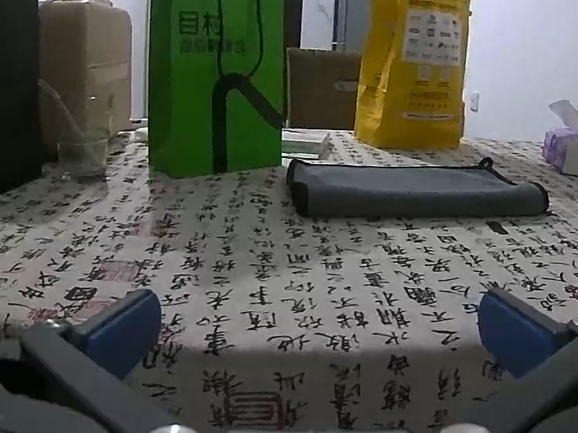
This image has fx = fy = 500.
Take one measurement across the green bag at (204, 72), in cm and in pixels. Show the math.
Actual size ≈ 18.5 cm
Opposite edges: (148, 72), (282, 73)
Size in the image = √((282 − 148)² + (73 − 72)²) = 134 px
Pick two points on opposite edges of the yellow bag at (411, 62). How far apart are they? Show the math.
Actual size ≈ 19.2 cm
Opposite edges: (362, 60), (463, 66)
Size in the image = √((463 − 362)² + (66 − 60)²) = 101 px
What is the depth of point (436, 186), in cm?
58.3
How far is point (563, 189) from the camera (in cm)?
67.4
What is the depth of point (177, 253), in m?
0.401
